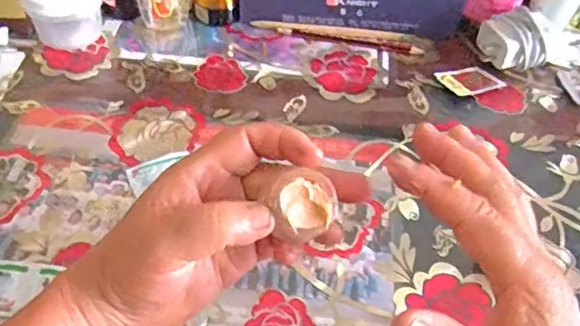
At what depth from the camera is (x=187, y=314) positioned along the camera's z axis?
29.1 cm

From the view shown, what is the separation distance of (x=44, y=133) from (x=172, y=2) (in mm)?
177

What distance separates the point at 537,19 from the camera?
0.527 metres

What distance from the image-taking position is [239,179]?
0.279 metres

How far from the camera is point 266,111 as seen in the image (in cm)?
49.1

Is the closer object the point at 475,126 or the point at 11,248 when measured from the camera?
the point at 11,248

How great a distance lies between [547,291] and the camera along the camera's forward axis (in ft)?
0.772

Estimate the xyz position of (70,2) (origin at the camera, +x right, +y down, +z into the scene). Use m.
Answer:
(-0.192, -0.140, 0.503)

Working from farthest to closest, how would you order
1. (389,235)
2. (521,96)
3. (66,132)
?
(521,96), (66,132), (389,235)

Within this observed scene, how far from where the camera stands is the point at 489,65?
1.745 ft

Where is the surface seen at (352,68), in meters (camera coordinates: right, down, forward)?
(0.057, -0.086, 0.529)

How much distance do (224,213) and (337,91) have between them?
0.937ft

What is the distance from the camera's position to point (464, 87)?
0.509m

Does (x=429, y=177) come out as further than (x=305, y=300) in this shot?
No

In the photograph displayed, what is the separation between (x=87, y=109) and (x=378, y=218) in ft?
0.846

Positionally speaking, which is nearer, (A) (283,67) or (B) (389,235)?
(B) (389,235)

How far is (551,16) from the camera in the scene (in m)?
0.558

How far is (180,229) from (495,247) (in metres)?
0.133

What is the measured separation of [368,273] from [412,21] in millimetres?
280

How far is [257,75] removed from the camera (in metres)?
0.521

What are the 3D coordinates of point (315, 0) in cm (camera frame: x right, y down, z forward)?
(2.4, -15.5, 55.3)

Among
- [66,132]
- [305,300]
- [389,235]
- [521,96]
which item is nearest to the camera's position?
[305,300]

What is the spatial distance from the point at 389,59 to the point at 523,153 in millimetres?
150
